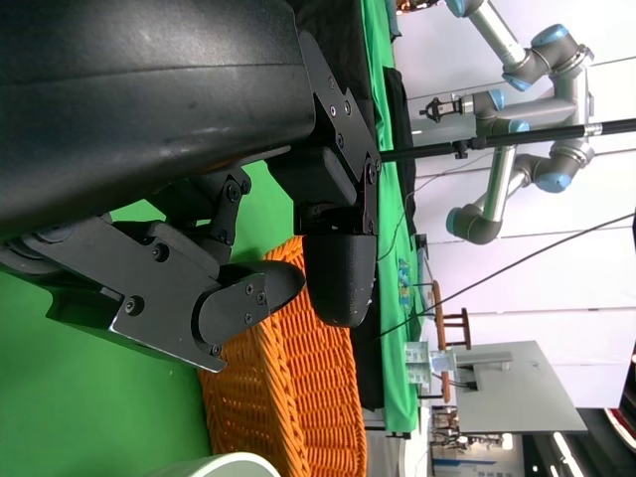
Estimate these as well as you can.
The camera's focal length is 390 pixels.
Relative to the camera, the spot at (566, 58) sits at a depth of 54.4 inches.
From the viewpoint of this photo, the spot at (187, 53) is 2.6 inches away.
The depth of the spot at (427, 393) is 43.4 inches.
Of the pair the spot at (242, 409) and the spot at (230, 71), the one farther out is the spot at (242, 409).
